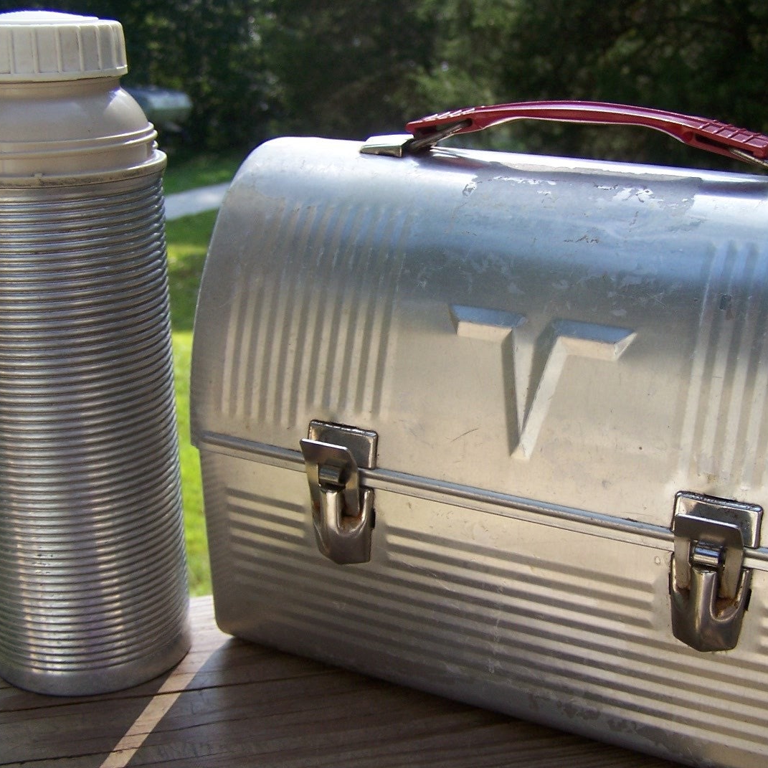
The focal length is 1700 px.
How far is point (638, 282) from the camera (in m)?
0.516
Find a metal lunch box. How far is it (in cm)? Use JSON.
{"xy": [608, 437], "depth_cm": 51.7}
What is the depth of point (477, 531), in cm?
54.5
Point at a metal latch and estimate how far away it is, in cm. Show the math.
Location: (710, 569)
Edges: (705, 651), (715, 496)
Size in pixels = √((715 - 705)² + (651 - 496)²) = 155 px
Physical size ≈ 4.6 cm
Depth = focal length · physical size / size in pixels = 1700 · 4.6 / 155 = 50.5 cm
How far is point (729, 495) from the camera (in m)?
0.504
